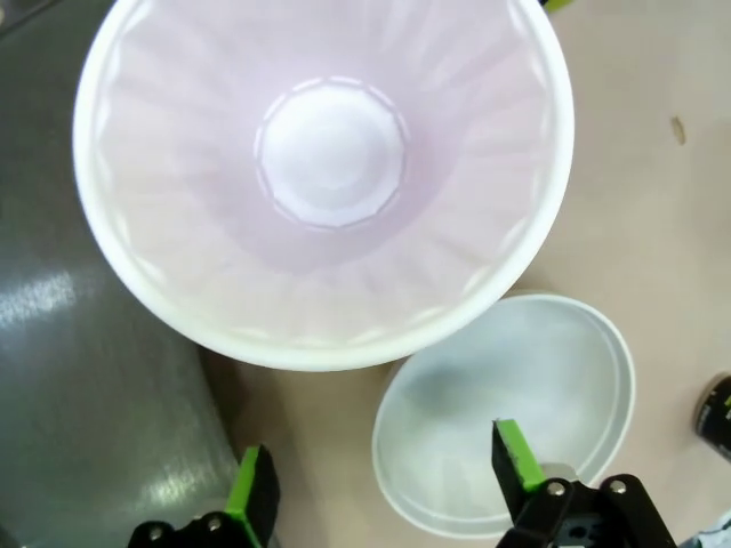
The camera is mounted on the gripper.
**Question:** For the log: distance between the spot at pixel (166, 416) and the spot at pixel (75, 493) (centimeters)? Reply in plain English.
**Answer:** About 10.1 centimetres, straight-line.

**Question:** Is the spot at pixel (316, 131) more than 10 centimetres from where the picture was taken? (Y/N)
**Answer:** Y

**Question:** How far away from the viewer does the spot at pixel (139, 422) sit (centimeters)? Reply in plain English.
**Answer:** Roughly 18.6 centimetres.

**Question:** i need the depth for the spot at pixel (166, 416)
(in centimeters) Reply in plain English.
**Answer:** 18.7 centimetres.

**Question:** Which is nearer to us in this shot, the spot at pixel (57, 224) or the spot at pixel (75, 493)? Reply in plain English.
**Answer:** Going with the spot at pixel (57, 224).

